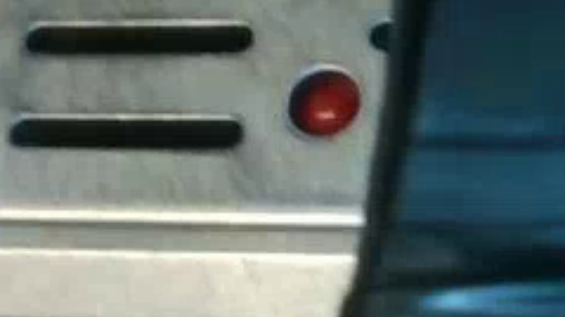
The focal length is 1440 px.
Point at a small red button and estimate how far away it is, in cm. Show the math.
Location: (325, 98)
Endpoints: (289, 102), (360, 102)
Size in the image = 360 - 289 = 71 px
Actual size ≈ 1.1 cm
Distance = focal length * actual size / size in the image = 1440 * 1.1 / 71 = 22.3 cm
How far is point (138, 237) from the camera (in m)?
0.21
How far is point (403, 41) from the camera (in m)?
0.10
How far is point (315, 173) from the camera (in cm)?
21.0
